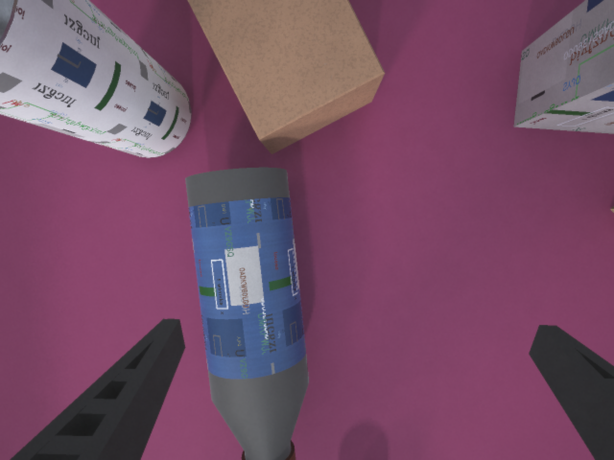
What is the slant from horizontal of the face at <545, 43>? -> around 90 deg
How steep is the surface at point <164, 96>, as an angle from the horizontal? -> around 90 deg
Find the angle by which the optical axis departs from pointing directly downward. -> around 4 deg
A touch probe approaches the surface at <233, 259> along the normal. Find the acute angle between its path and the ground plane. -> around 90 deg
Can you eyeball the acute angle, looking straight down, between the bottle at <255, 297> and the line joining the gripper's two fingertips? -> around 84 deg
